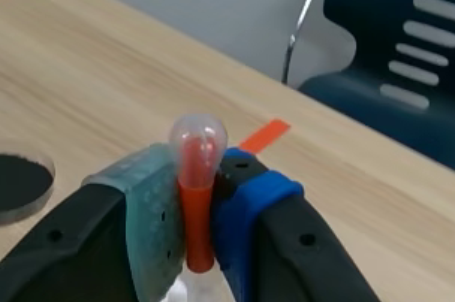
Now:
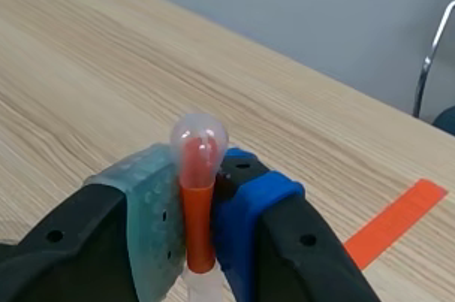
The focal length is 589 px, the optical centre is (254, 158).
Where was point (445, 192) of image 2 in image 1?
[290, 126]
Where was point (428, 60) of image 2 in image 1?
[293, 37]
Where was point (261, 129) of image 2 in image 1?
[169, 85]
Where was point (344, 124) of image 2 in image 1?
[227, 83]
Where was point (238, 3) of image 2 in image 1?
out of view
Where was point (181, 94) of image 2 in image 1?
[110, 59]
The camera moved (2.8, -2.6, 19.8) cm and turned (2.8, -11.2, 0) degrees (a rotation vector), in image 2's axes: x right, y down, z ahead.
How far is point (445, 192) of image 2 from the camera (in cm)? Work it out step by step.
Same point in image 1: (290, 126)
Lens distortion: small
Without the rotation = (290, 126) rotated by (-2.8, 11.2, 0) degrees = (408, 154)
Shift in y = 154 - 192 = -38 px
Pixels from centre = 154 - 158 = -4 px
Depth = (focal length × move down - pixels from centre × move ahead) / shift = (589 × (-2.6) - (-4) × 19.8) / (-38) = (-1531.4 - (-79.2)) / (-38) = -1452.2 / (-38) = 38.2 cm
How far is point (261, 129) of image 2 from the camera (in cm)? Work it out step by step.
Same point in image 1: (169, 85)
Lens distortion: small
Without the rotation = (169, 85) rotated by (-2.8, 11.2, 0) degrees = (285, 115)
Shift in x = 285 - 261 = 24 px
Pixels from centre = 285 - 254 = 31 px
Depth = (focal length × move right - pixels from centre × move ahead) / shift = (589 × 2.8 - 31 × 19.8) / 24 = (1649.2 - 613.8) / 24 = 1035.4 / 24 = 43.1 cm
